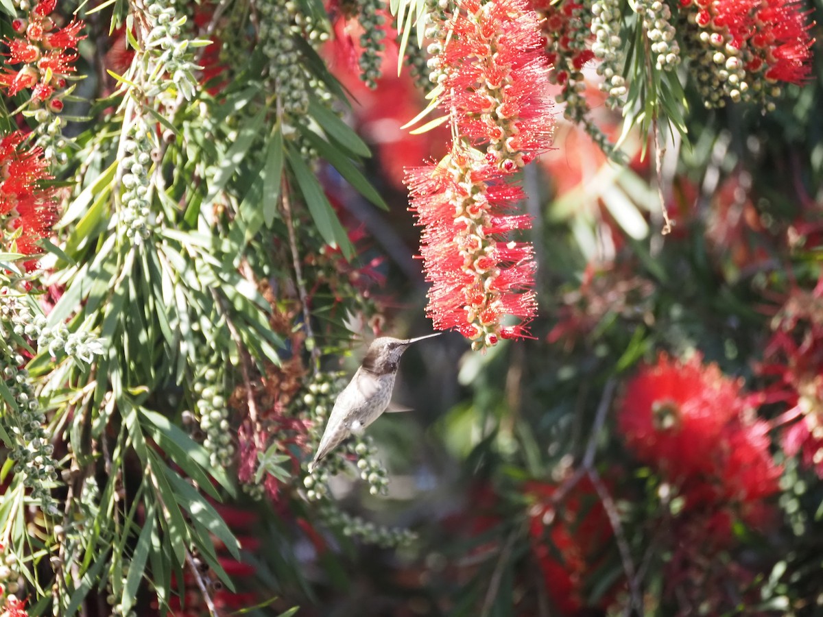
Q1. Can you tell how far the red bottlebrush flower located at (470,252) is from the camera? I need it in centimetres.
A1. It's roughly 62.1 cm from the lens.

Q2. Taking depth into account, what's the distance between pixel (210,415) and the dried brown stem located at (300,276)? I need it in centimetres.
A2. Just about 9.3 cm.

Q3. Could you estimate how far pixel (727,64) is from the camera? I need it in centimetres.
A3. It's 66.7 cm away.

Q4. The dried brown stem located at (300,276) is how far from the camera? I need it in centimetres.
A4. The dried brown stem located at (300,276) sits about 74.2 cm away.

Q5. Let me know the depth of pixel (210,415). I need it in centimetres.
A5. It's 70.1 cm away.

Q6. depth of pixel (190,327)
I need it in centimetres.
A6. Looks like 72.2 cm.

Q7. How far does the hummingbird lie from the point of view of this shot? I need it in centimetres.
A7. I'd say 73.7 cm.

